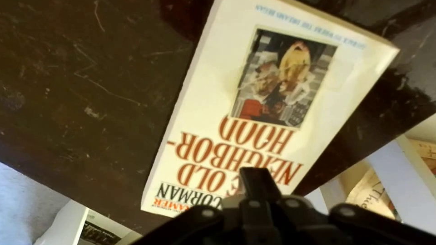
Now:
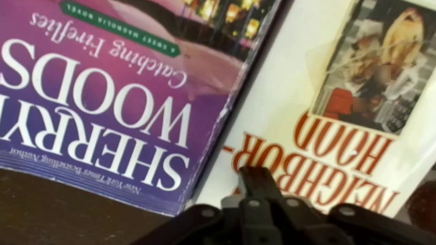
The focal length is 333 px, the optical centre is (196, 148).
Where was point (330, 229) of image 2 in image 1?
on the gripper
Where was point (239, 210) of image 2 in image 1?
on the gripper
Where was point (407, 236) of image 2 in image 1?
on the gripper
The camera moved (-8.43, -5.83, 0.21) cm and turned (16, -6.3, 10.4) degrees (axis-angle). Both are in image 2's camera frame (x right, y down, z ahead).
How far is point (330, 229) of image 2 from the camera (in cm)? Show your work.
In image 1: it moves with the camera, so can't triangulate
Depth ≈ 10.3 cm
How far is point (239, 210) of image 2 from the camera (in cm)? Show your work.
In image 1: it moves with the camera, so can't triangulate
Depth ≈ 12.5 cm
